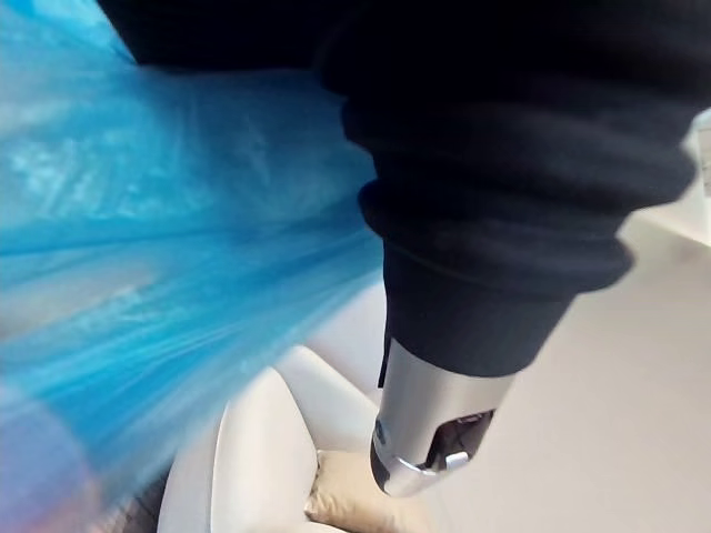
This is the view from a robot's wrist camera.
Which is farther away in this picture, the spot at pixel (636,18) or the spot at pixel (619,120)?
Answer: the spot at pixel (619,120)
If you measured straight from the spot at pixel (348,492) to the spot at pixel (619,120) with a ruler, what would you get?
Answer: 96.4 cm
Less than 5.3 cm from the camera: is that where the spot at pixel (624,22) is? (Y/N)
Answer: N
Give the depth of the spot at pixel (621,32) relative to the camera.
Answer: 11.5 cm
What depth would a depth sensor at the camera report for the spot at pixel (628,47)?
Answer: 11.8 cm
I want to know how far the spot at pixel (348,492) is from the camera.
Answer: 86.5 cm
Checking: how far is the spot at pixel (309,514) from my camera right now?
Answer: 82.1 cm
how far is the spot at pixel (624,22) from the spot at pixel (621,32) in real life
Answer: 0.3 cm
